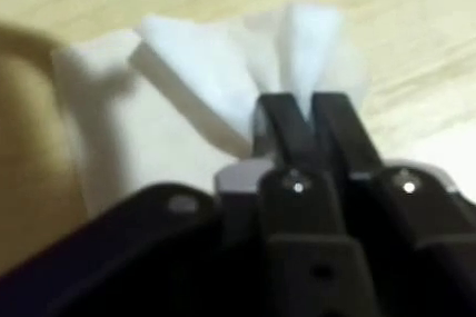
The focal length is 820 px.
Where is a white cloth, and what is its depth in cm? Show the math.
Position in the image: (161, 86)
Edges: (68, 131), (360, 58)
Span in the image = sqrt((360 - 68)^2 + (131 - 58)^2) = 301 px
Actual span: about 6.8 cm
Distance from the camera = focal length * actual span / span in the image = 820 * 6.8 / 301 = 18.5 cm
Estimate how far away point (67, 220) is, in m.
0.18
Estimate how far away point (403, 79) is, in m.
0.18
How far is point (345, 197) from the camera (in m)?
0.15
